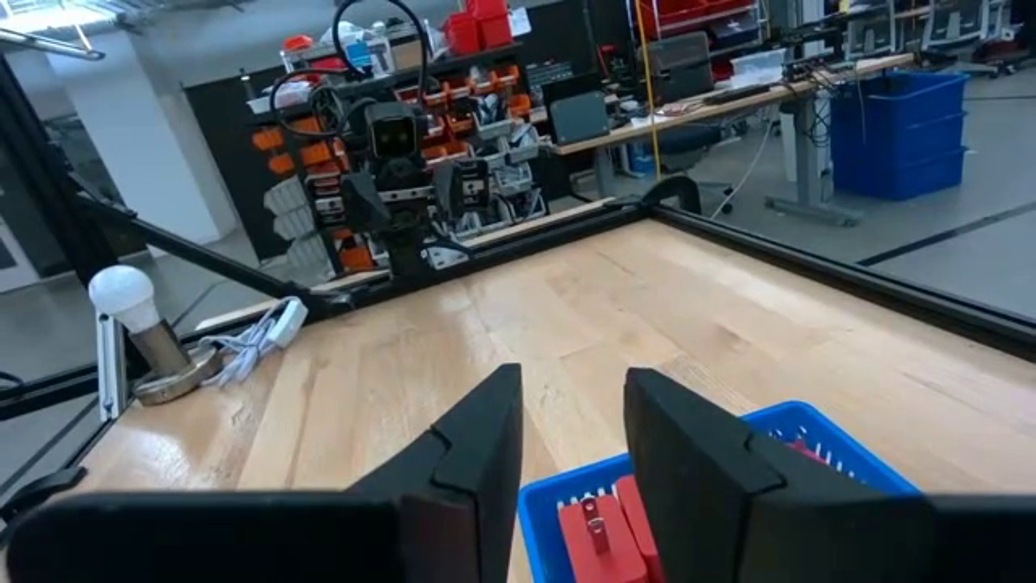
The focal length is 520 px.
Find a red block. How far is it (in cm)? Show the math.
Pixel: (606, 557)
Opposite edges: (568, 555), (634, 536)
Span in pixels = √((634 - 568)² + (555 - 536)²) = 69 px
Real span ≈ 2.8 cm
Distance from the camera = focal length × real span / span in pixels = 520 × 2.8 / 69 = 21.1 cm
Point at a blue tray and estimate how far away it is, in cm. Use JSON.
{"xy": [789, 420], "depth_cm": 25.5}
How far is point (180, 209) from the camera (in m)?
4.79
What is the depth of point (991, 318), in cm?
35.1
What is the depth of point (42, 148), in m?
0.58
